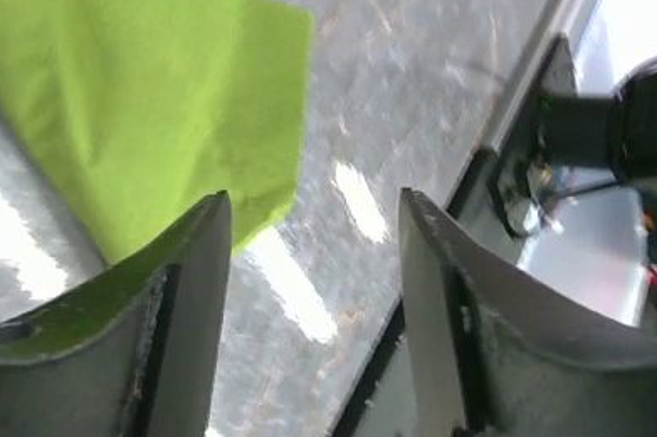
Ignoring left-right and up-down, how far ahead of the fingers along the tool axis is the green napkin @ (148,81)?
74 millimetres
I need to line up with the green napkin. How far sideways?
57 millimetres to the left
